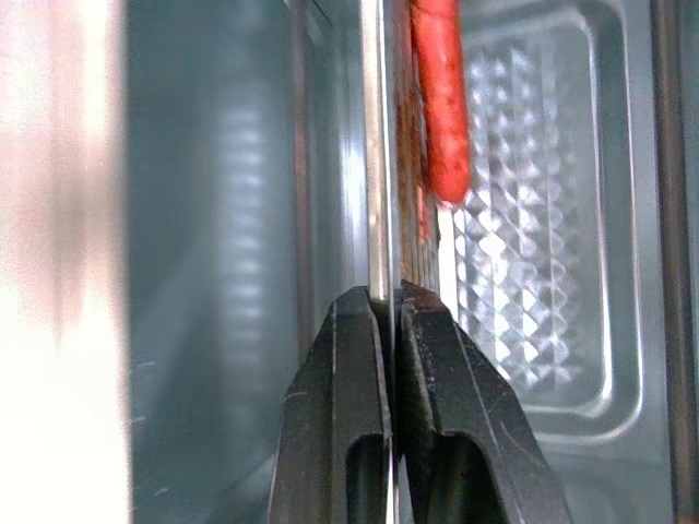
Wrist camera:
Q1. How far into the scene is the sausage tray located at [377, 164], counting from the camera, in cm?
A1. 8.0 cm.

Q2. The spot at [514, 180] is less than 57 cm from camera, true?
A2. Yes.

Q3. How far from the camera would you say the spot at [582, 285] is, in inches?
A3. 9.6 in.

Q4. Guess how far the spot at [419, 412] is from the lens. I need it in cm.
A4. 6.2 cm.

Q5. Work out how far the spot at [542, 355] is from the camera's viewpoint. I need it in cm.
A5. 25.0 cm.

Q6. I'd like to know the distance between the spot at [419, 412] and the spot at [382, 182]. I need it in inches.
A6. 1.6 in.

